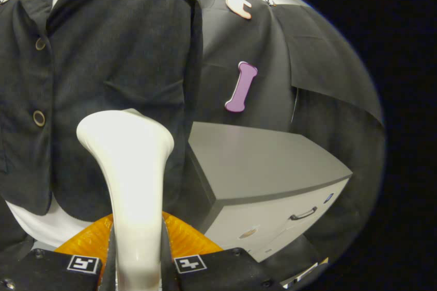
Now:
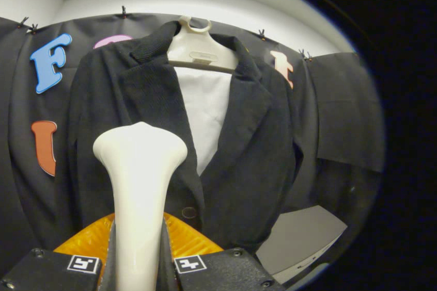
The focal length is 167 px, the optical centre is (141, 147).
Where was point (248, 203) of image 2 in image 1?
[100, 35]
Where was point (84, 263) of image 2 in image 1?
on the gripper
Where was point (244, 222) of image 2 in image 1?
[99, 56]
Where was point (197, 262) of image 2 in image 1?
on the gripper
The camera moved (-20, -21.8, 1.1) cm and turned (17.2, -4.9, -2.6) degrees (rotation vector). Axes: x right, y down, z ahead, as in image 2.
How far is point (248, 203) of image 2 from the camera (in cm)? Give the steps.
Same point in image 1: (100, 35)
Lens distortion: too large to triangulate
Depth ≈ 20.6 cm
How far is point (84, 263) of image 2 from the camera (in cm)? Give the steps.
Same point in image 1: it moves with the camera, so can't triangulate
Depth ≈ 5.8 cm
